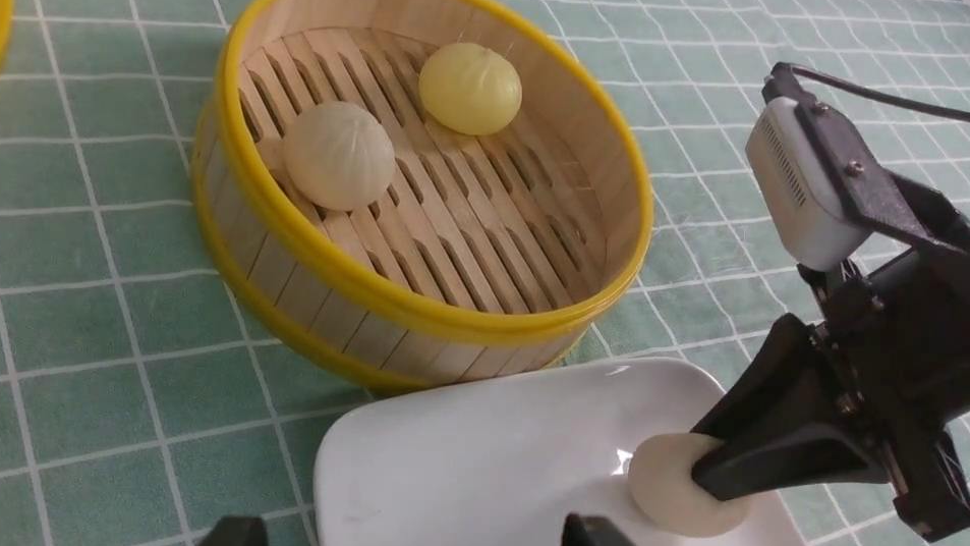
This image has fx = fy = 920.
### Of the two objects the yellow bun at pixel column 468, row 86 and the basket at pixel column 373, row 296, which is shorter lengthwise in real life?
yellow bun

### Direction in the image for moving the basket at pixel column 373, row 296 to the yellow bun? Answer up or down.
up

